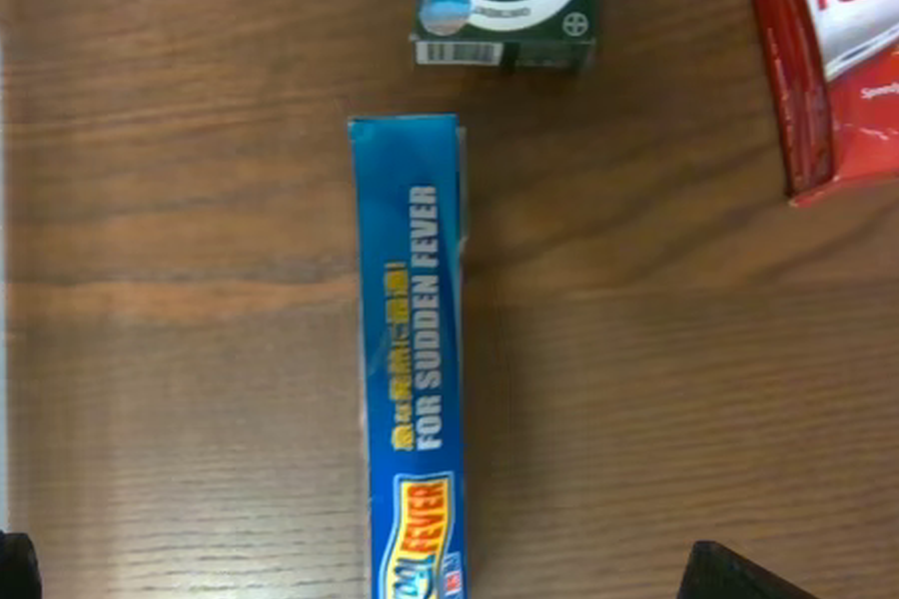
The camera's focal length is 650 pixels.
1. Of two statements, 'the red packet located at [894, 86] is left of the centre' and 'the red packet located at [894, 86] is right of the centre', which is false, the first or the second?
The first.
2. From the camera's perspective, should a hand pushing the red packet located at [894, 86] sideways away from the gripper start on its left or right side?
Left.
